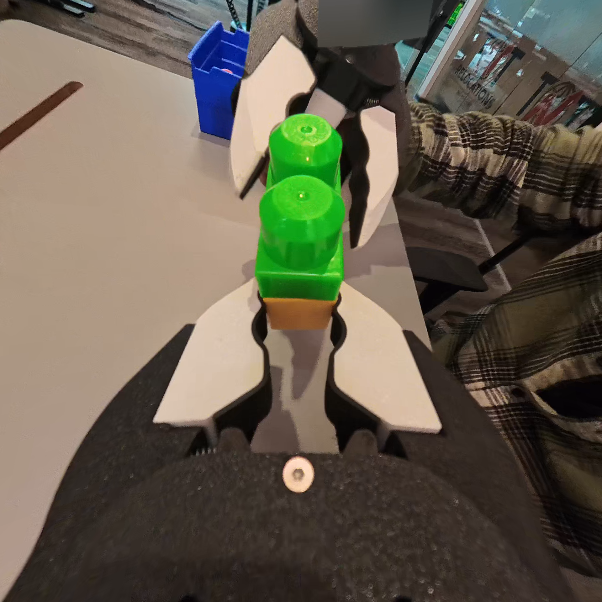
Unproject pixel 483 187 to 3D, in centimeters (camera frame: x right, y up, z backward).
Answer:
(22.9, 14.2, -31.7)

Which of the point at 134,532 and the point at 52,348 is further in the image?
the point at 52,348

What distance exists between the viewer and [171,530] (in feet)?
0.138

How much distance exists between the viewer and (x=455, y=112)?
3122mm

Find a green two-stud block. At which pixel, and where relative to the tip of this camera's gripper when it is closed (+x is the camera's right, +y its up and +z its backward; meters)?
(301, 228), offset (0.001, 0.012, 0.071)

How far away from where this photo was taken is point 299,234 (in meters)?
0.074

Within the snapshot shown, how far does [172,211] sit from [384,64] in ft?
0.953

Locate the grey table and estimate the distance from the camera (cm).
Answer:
(114,228), 30.2 cm

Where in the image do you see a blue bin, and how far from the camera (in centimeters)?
[215, 97], 40.2 centimeters

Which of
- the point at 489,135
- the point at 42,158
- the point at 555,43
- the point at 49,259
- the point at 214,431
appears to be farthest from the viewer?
the point at 555,43

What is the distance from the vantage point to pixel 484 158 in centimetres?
29.8

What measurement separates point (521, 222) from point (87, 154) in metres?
0.604

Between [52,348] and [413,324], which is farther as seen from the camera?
[413,324]

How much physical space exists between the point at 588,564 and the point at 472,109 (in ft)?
12.879

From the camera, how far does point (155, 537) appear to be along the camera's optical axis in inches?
1.63

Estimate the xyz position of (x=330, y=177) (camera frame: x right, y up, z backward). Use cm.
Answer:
(1.1, 4.7, -9.5)

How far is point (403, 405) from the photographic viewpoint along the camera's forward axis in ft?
0.221

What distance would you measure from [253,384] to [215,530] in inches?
1.28

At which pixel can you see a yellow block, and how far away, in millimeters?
(298, 314), 117 millimeters

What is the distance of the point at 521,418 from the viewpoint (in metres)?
0.303

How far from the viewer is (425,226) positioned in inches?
74.50
